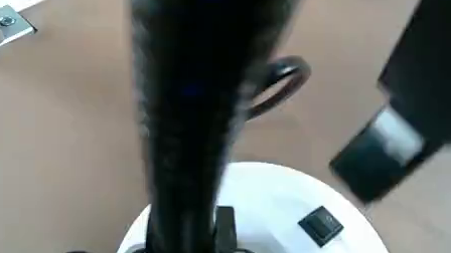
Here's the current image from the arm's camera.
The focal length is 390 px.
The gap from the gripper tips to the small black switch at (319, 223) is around 7.2 centimeters.
